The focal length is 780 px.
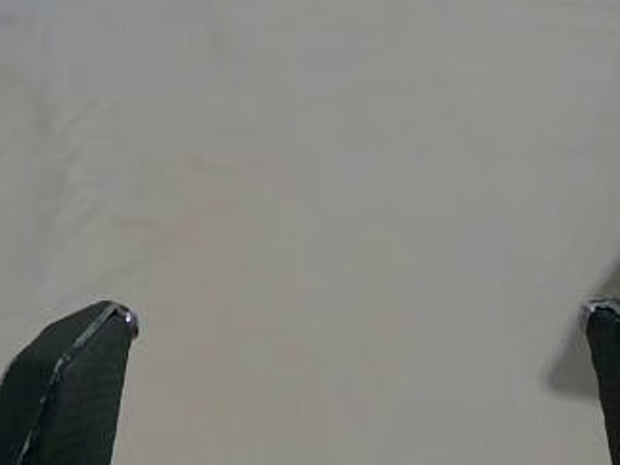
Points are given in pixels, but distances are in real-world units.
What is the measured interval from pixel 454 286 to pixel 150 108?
0.235 m

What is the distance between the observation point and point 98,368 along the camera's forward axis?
3.73 inches

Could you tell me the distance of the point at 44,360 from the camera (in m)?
0.084

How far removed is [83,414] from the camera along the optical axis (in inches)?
3.45

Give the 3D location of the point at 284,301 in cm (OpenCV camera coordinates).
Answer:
(-1.4, 3.7, 41.1)

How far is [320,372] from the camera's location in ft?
1.255

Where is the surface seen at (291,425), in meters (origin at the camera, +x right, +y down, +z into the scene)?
(-0.009, 0.091, 0.366)

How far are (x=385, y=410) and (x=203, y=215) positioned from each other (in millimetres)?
160

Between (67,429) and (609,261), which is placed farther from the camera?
(609,261)

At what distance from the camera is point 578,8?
562 mm

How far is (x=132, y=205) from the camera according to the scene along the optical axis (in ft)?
1.510

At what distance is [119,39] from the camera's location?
561 mm

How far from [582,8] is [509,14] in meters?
0.054

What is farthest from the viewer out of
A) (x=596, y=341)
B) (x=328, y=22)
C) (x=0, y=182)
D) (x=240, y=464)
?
(x=328, y=22)

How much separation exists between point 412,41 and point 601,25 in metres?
0.135

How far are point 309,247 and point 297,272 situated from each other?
0.017 m

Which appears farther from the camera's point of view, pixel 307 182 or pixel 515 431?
pixel 307 182

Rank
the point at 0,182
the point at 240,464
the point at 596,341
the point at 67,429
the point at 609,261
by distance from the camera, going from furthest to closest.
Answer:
the point at 0,182 > the point at 609,261 > the point at 240,464 > the point at 596,341 > the point at 67,429

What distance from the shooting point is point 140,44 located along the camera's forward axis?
0.555 metres

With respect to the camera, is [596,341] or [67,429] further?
[596,341]

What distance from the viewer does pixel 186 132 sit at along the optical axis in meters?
0.495

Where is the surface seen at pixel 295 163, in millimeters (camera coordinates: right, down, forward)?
(-9, -42, 472)

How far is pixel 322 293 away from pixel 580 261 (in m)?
0.140
